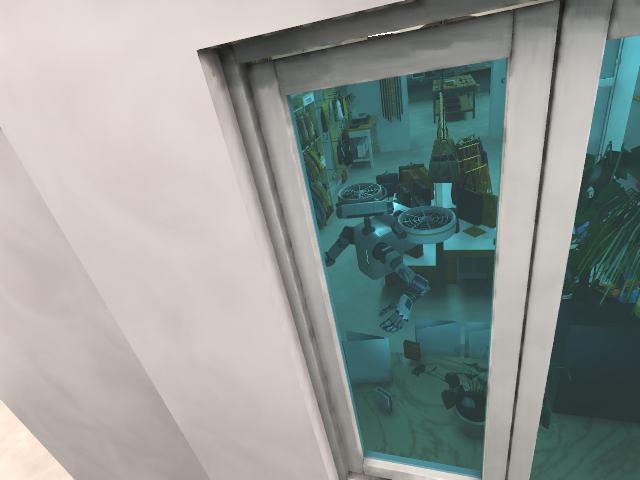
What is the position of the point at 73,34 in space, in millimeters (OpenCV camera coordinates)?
(-413, -344, 590)

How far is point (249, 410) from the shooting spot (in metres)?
1.036

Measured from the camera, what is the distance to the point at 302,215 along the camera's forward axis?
2.427ft

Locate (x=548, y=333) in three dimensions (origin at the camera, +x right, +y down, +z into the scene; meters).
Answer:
(0.466, 0.191, 0.719)

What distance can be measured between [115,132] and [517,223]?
2.489 feet

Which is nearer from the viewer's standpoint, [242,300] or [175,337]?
[242,300]

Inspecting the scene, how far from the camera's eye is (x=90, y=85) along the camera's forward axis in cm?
63.0

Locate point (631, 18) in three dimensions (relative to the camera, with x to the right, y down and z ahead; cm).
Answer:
(40.0, -28.4, 45.2)

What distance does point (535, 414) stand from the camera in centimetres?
84.0

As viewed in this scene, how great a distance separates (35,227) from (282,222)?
81.3 cm

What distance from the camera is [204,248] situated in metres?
0.755

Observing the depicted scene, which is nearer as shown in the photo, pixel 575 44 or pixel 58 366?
pixel 575 44

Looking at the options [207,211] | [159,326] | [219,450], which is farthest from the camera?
[219,450]

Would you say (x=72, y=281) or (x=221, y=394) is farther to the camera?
(x=72, y=281)

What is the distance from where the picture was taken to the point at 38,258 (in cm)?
111.8

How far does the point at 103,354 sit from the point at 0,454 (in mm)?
2728

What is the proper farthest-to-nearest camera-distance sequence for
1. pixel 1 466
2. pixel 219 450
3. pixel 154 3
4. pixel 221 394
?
pixel 1 466
pixel 219 450
pixel 221 394
pixel 154 3

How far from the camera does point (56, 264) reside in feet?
3.633

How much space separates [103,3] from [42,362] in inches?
60.76

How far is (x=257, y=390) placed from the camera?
3.189ft

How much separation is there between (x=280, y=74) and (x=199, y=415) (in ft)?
3.453

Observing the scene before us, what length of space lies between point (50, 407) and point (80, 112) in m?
1.730

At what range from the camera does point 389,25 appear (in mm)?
511
